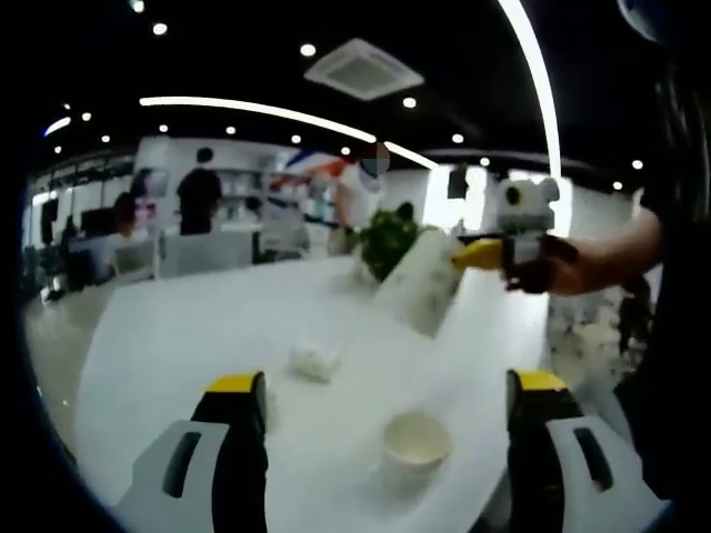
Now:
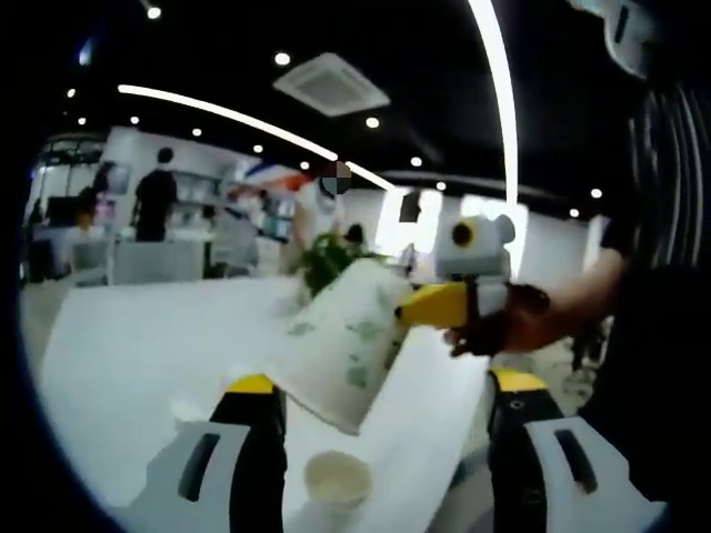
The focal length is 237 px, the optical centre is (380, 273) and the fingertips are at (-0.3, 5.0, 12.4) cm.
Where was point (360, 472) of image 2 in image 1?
[440, 428]
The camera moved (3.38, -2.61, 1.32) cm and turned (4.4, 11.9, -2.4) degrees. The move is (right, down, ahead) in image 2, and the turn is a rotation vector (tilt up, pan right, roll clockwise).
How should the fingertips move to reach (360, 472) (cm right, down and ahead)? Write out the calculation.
Match in image 1: (440, 428)
Lens distortion: too large to triangulate
Estimated depth ≈ 19.1 cm
Right of the camera ≈ -2.2 cm
Down from the camera ≈ 21.9 cm
Offset = (right, down, depth) - fingertips = (-2.2, 21.9, 19.1) - (-0.3, 5.0, 12.4) = (-1.9, 16.9, 6.7) cm
Between the fingers? no
